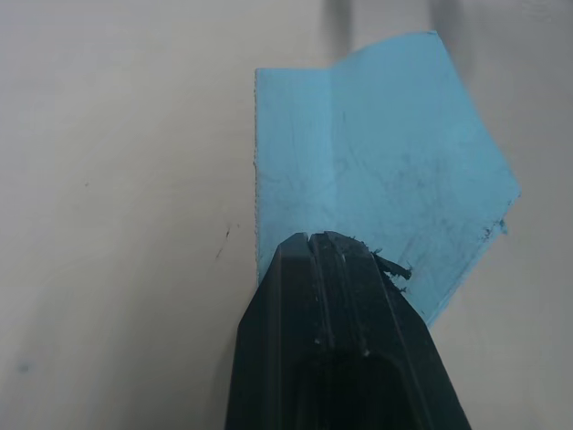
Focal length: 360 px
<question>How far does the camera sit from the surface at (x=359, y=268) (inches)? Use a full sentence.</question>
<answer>The z-distance from the camera to the surface at (x=359, y=268) is 2.7 in.</answer>
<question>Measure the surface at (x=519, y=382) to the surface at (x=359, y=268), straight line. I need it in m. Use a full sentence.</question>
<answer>A straight line from the surface at (x=519, y=382) to the surface at (x=359, y=268) would be 0.054 m long.</answer>
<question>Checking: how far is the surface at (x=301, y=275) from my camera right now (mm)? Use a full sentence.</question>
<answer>From where the picture was taken, the surface at (x=301, y=275) is about 68 mm away.</answer>
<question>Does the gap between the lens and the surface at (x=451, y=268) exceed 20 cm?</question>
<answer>no</answer>
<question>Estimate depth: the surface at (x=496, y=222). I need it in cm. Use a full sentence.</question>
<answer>The surface at (x=496, y=222) lies at roughly 9.7 cm from the camera.</answer>
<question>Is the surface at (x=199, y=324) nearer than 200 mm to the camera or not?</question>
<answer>yes</answer>
